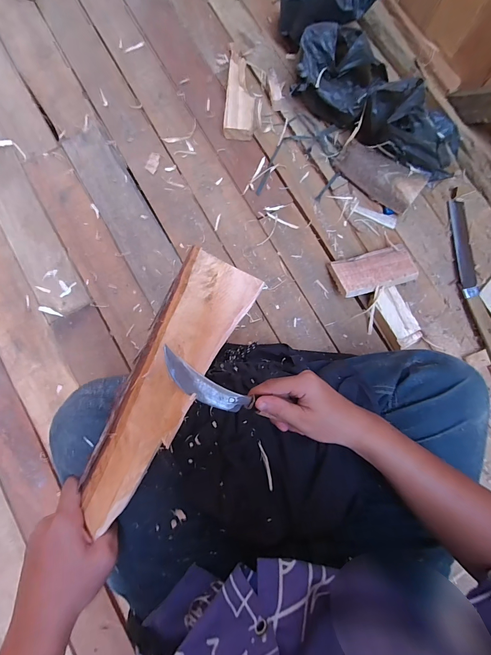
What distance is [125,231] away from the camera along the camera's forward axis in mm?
611

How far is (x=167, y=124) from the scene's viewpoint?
650mm

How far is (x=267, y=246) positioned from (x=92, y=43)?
60.4cm

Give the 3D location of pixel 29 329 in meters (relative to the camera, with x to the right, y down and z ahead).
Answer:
(-0.413, 0.004, 0.582)

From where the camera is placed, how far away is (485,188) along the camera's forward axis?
0.612 m

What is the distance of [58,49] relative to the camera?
2.203 feet

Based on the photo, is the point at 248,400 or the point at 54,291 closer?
the point at 248,400

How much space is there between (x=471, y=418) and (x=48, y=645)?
48.8 centimetres

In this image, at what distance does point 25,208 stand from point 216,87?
1.556 ft

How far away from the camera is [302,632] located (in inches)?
10.58

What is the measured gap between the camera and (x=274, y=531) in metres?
0.336

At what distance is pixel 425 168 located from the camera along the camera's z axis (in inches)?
23.51

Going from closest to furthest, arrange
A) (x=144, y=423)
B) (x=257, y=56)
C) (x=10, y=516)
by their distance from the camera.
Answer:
(x=144, y=423)
(x=10, y=516)
(x=257, y=56)

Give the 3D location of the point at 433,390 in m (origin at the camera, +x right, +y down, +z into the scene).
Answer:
(0.244, 0.081, 0.394)

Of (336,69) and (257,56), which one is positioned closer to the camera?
(336,69)

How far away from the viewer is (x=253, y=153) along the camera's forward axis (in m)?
0.643

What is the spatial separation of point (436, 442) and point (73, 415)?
1.381ft

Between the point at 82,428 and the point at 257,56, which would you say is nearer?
the point at 82,428

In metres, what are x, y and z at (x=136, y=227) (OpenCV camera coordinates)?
(-0.220, -0.200, 0.612)

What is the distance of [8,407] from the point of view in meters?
0.563

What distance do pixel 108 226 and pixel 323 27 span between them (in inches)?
21.22

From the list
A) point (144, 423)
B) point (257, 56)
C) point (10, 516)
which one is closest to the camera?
point (144, 423)

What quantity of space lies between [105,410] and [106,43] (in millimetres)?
804
